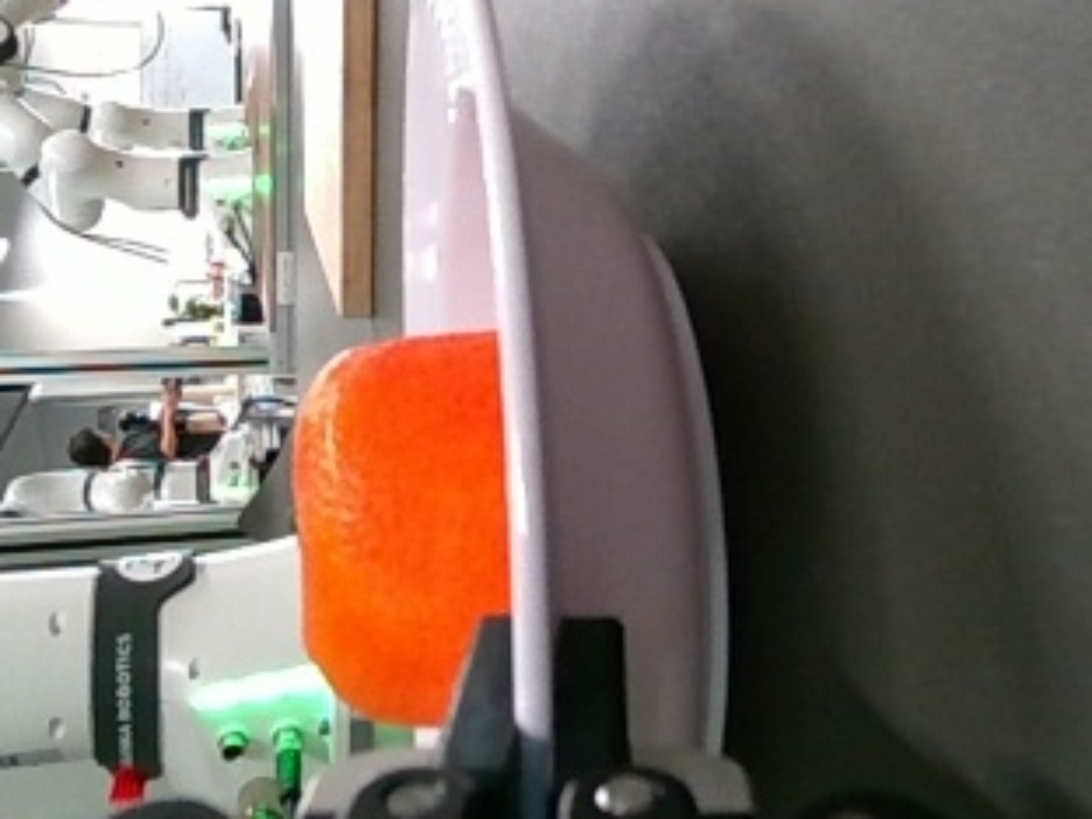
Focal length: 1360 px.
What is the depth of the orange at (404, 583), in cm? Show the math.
Actual size ≈ 6.1 cm
Edge pixels: (393, 339), (411, 727)
Apparent size = √((411 - 393)² + (727 - 339)²) = 388 px
Distance = focal length · actual size / apparent size = 1360 · 6.1 / 388 = 21.4 cm
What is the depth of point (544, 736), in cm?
13.3
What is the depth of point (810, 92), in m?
0.178
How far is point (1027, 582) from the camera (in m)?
0.130
